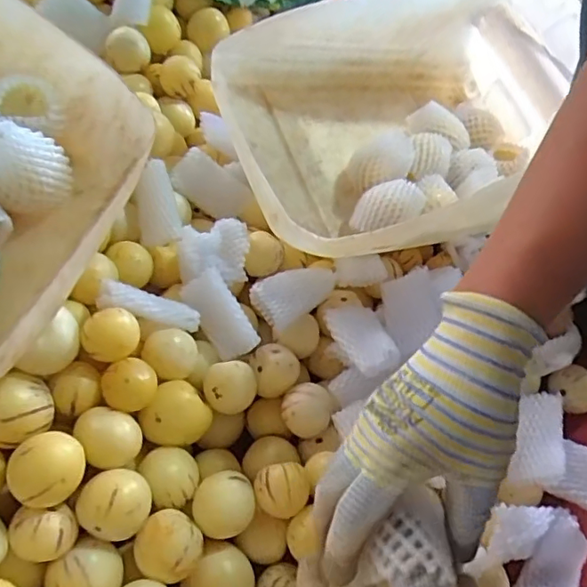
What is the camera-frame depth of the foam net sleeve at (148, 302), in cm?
49.5
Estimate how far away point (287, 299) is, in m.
0.549
